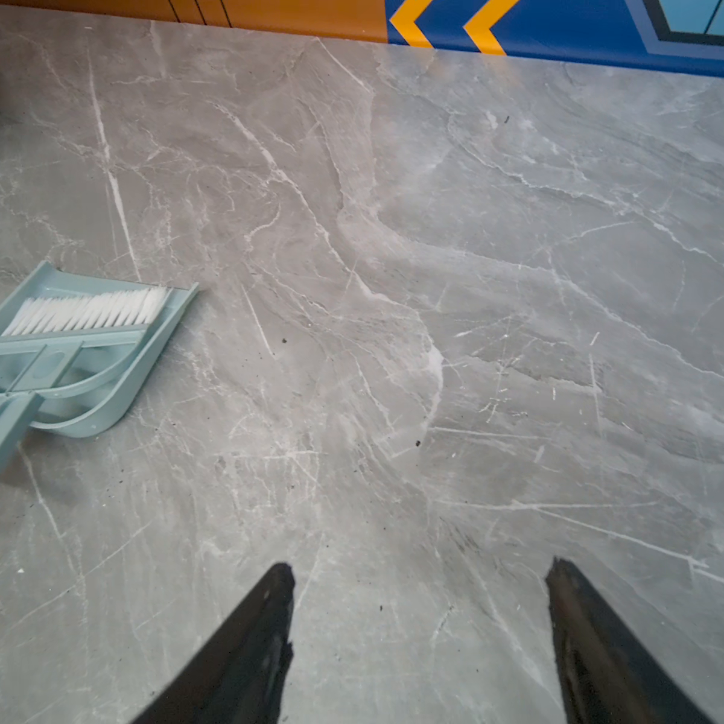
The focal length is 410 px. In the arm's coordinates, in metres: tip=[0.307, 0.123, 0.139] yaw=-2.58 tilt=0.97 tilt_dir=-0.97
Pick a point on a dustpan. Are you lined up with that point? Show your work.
Dustpan: pixel (78, 415)
Spot straight below the gripper: (431, 585)
Error right in the image ≈ -0.199 m
Error up in the image ≈ 0.080 m
Image right, in the arm's axes = (cos(yaw), sin(yaw)) = (cos(-2.58), sin(-2.58)) = (-0.846, -0.533)
Image up, in the arm's axes = (-sin(yaw), cos(yaw)) = (0.533, -0.846)
Move = error right * image right + error up * image up = -0.199 * (-0.846, -0.533) + 0.080 * (0.533, -0.846) = (0.211, 0.038) m
New position = tip + move = (0.307, 0.123) + (0.211, 0.038) = (0.518, 0.161) m
Distance to move = sqrt(0.211^2 + 0.038^2) = 0.214 m
Lined up (within 0.02 m)? 0.214 >= 0.02, so no
